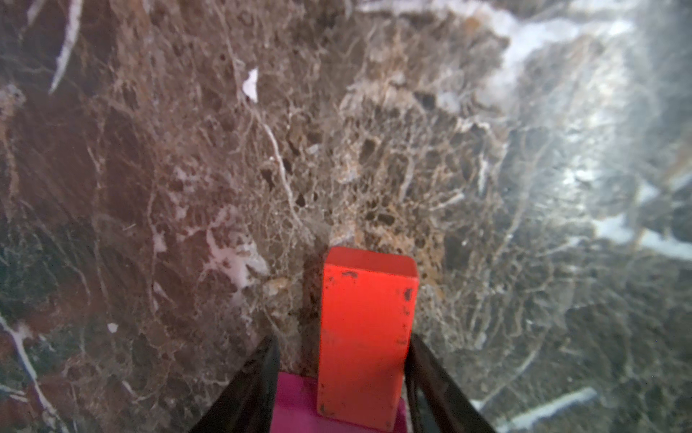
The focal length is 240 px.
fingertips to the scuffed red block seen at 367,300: 3 centimetres.
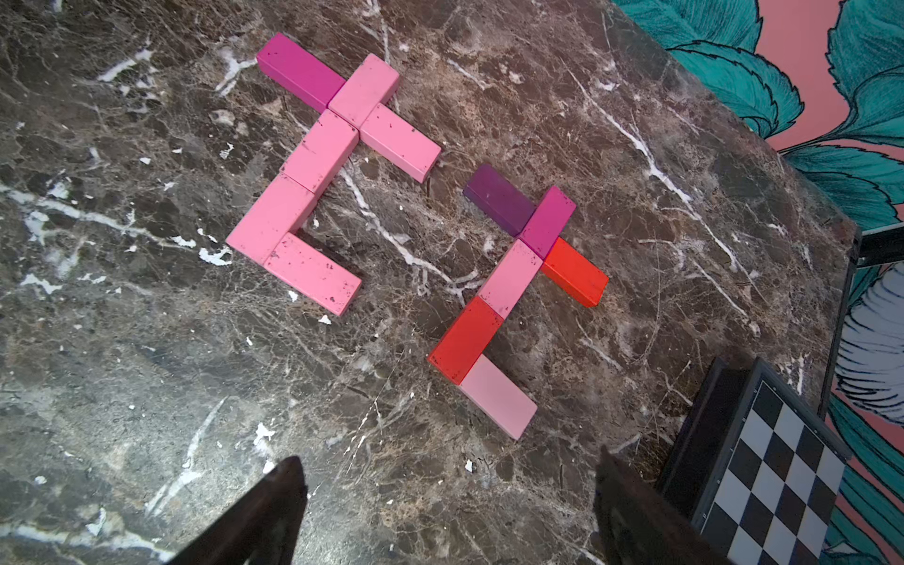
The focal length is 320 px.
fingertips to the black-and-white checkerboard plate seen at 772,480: 34 centimetres.
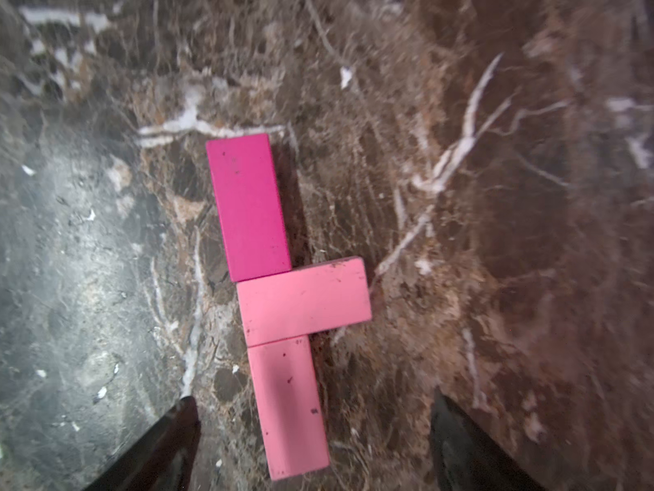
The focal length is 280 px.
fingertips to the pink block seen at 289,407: 4 centimetres.
